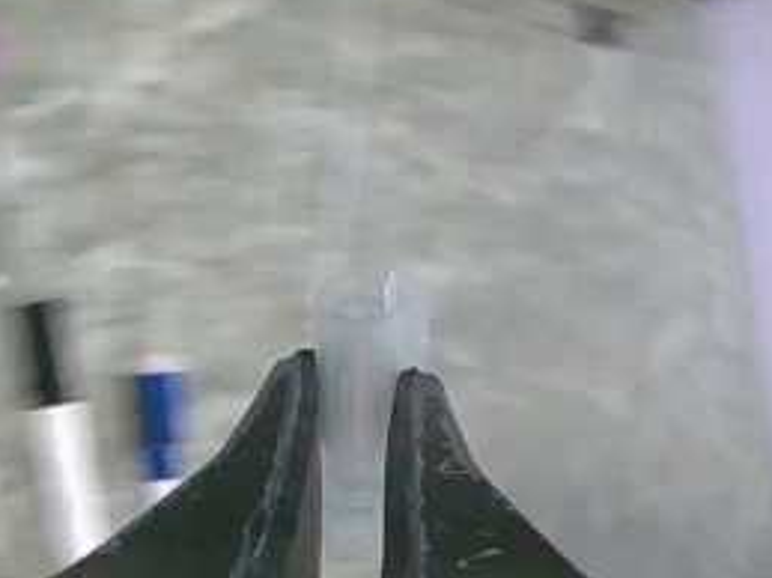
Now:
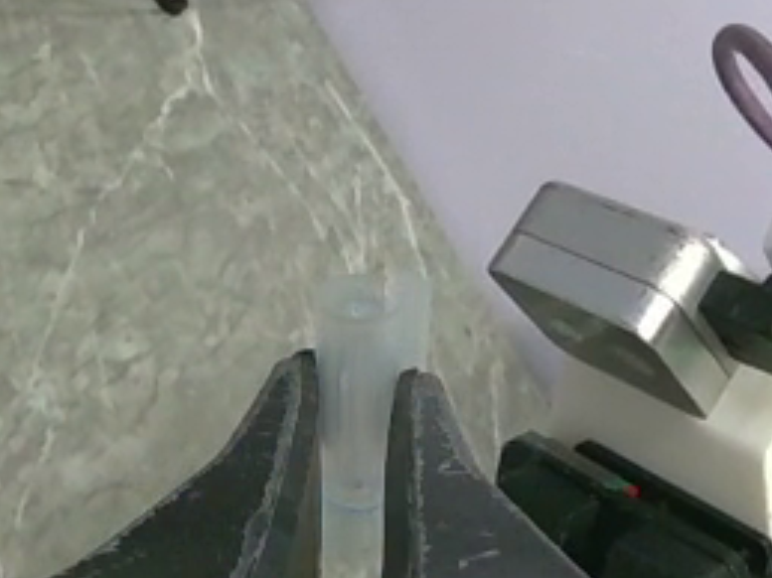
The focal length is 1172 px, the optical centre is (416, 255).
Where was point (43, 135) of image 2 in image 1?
[456, 128]
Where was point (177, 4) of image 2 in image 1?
[603, 38]
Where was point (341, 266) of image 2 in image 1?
[656, 342]
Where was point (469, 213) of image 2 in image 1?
out of view
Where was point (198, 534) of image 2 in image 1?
on the gripper
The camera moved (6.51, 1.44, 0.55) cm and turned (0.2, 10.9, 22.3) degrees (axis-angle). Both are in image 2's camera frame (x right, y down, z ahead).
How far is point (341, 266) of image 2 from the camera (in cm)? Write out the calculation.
Same point in image 1: (656, 342)
Lens distortion: small
Corrected for the turn = (656, 342) rotated by (-0.2, -10.9, -22.3) degrees = (451, 291)
Shift in x = 451 − 341 = 110 px
Pixels from centre = 451 − 416 = 35 px
Depth = (focal length × move right − pixels from centre × move ahead) ÷ shift = (1172 × 6.51 − 35 × 0.55) ÷ 110 = (7629.72 − 19.25) ÷ 110 = 7610.47 ÷ 110 = 69.2 cm
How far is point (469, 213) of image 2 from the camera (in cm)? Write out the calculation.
Same point in image 1: out of view, so can't triangulate
Depth by eye ≈ 86.9 cm
